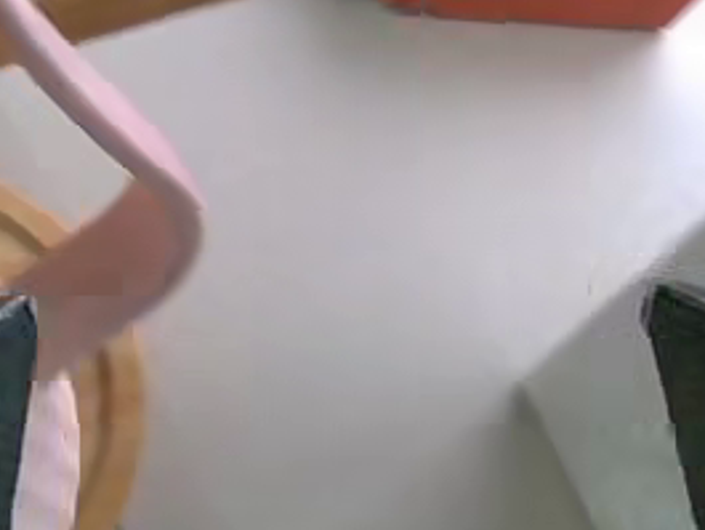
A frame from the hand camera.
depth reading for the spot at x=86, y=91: 4in
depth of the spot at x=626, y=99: 15in
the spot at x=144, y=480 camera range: 9in
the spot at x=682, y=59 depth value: 16in
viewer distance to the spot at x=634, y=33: 16in
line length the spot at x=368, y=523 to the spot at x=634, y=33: 9in
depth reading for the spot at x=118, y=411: 9in
